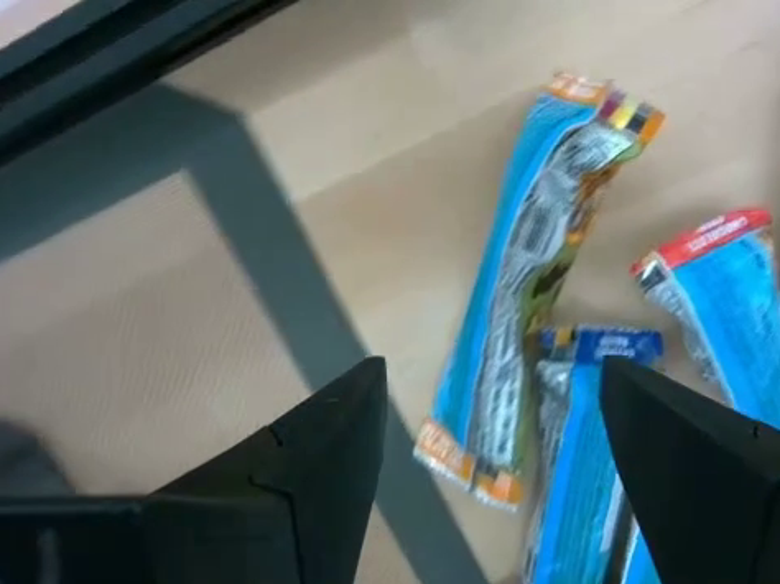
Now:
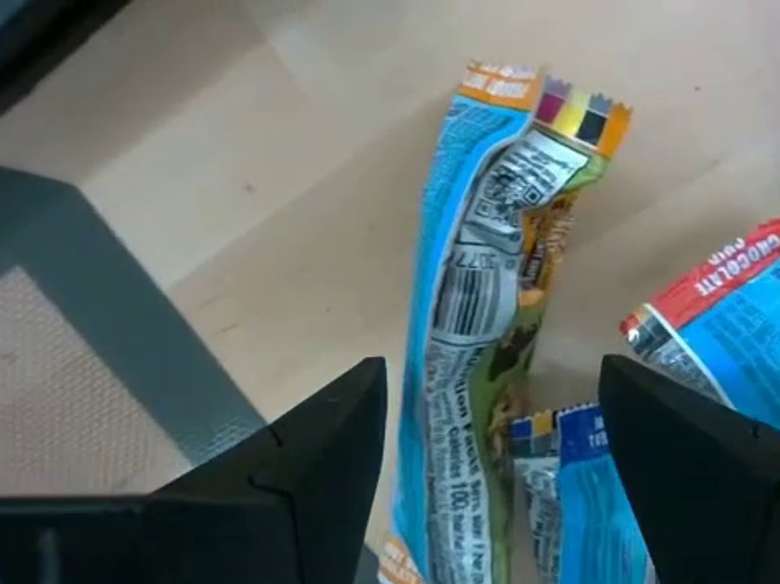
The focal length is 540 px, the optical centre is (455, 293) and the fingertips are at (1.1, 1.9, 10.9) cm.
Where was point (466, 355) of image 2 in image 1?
[526, 268]
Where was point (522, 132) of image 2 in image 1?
[590, 120]
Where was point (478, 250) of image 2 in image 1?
[548, 196]
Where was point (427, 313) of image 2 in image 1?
[506, 233]
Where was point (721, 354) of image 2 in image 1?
[698, 290]
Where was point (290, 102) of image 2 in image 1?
[418, 79]
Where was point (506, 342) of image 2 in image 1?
[547, 272]
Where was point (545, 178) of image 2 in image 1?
[603, 151]
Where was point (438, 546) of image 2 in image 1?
[478, 412]
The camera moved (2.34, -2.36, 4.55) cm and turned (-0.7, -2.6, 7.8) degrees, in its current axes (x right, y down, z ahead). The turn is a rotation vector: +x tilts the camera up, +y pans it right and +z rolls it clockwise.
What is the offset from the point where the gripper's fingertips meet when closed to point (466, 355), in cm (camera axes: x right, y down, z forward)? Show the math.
Same point in image 1: (526, 268)
Lens distortion: small
With the camera's turn undone = (526, 268) rotated by (0.7, 2.6, -7.8) degrees = (547, 250)
Disparity in y = 250 - 355 = -105 px
Pixels from centre = 250 - 293 = -43 px
Depth = (focal length * move down - pixels from centre * move ahead) / disparity = (540 * (-2.36) - (-43) * 4.55) / (-105) = (-1274.4 - (-195.65)) / (-105) = -1078.75 / (-105) = 10.3 cm
Right of the camera = (x - centre x) * depth / focal length = (466 - 455) * 10.3 / 540 = 0.2 cm
Down from the camera = (y - centre y) * depth / focal length = (355 - 293) * 10.3 / 540 = 1.2 cm
From the fingertips = (right, down, depth) - fingertips = (0.2, 1.2, 10.3) - (1.1, 1.9, 10.9) = (-0.9, -0.7, -0.6) cm
Between the fingers? yes
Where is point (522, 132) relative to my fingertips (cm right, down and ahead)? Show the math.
Same point in image 1: (590, 120)
Lens distortion: small
With the camera's turn undone = (590, 120) rotated by (0.7, 2.6, -7.8) degrees = (591, 92)
Disparity in x = 591 - 522 = 69 px
Pixels from centre = 591 - 455 = 136 px
Depth = (focal length * move right - pixels from centre * move ahead) / disparity = (540 * 2.34 - 136 * 4.55) / 69 = (1263.6 - 618.8) / 69 = 644.8 / 69 = 9.3 cm
Right of the camera = (x - centre x) * depth / focal length = (522 - 455) * 9.3 / 540 = 1.2 cm
Down from the camera = (y - centre y) * depth / focal length = (132 - 293) * 9.3 / 540 = -2.8 cm
From the fingertips = (right, down, depth) - fingertips = (1.2, -2.8, 9.3) - (1.1, 1.9, 10.9) = (0.1, -4.7, -1.6) cm
Between the fingers? no
